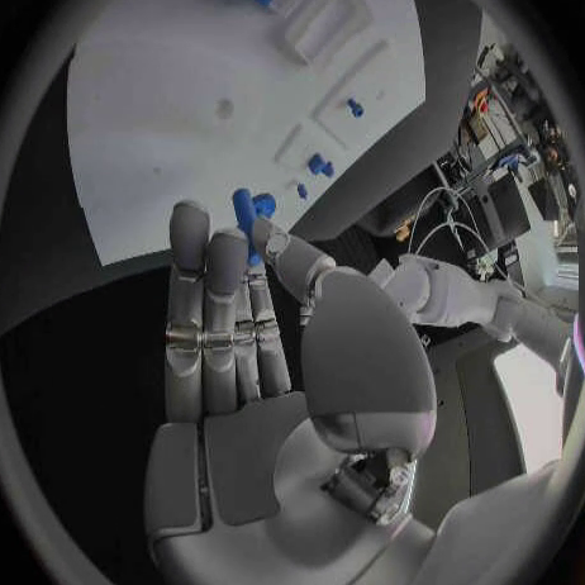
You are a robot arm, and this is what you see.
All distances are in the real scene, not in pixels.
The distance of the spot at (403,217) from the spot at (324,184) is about 49.2 inches.
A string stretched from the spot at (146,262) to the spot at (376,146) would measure 17.8 inches.
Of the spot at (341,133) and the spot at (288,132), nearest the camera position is the spot at (288,132).
